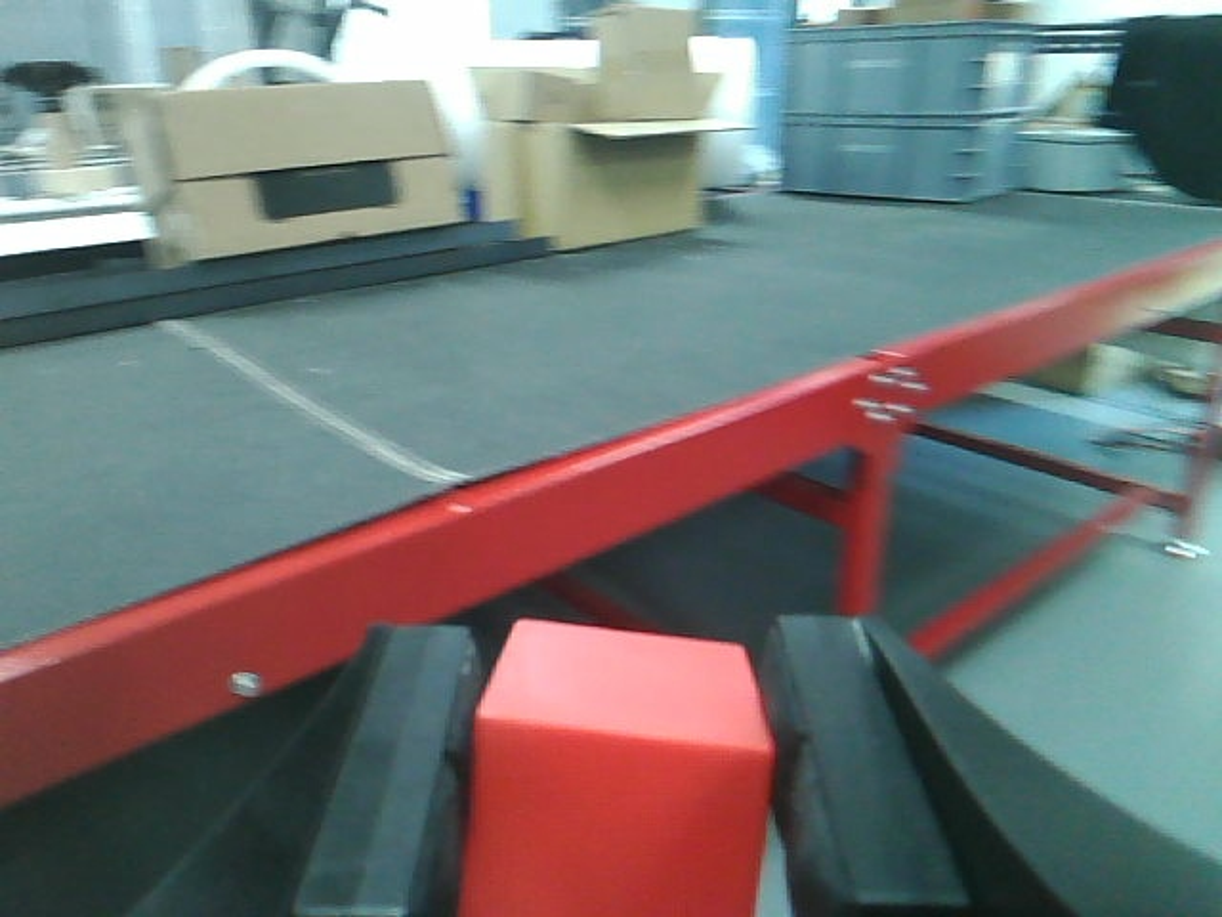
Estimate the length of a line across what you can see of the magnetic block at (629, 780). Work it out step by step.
Actual span ≈ 3.1 cm
Edge pixels: (474, 766), (769, 793)
Span in pixels = √((769 - 474)² + (793 - 766)²) = 296 px
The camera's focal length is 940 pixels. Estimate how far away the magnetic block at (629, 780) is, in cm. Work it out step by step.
Distance = focal length · actual span / span in pixels = 940 · 3.1 / 296 = 9.8 cm
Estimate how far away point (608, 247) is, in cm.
189.3
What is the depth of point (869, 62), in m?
2.382
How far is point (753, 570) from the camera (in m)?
2.105
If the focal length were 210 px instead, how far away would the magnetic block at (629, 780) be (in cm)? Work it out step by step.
Distance = focal length · actual span / span in pixels = 210 · 3.1 / 296 = 2.2 cm
